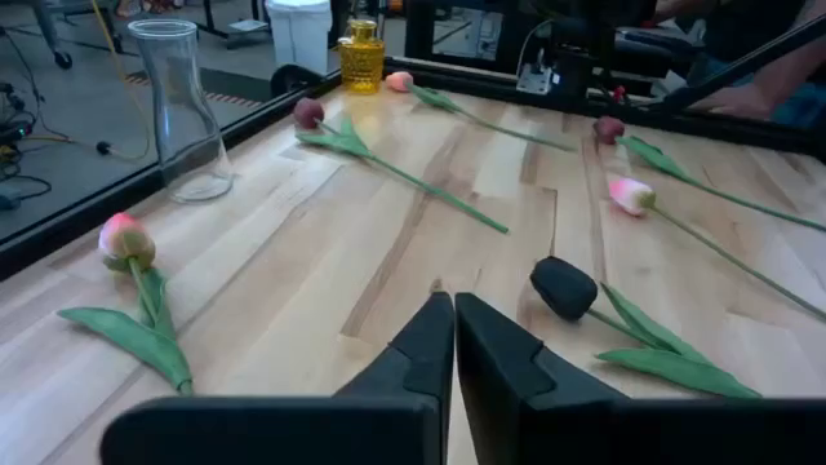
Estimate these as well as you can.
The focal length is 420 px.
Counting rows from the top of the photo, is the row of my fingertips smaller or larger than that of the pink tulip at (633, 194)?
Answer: larger
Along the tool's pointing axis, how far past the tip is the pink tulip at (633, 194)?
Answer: 305 millimeters
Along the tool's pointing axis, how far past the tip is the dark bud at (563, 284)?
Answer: 159 millimeters
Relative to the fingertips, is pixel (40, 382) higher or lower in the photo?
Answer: lower
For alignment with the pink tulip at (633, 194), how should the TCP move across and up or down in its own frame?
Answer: right: 202 millimeters, down: 46 millimeters
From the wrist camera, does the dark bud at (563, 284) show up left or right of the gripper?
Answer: right
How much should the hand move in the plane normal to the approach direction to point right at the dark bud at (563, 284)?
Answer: right: 89 millimeters, down: 72 millimeters
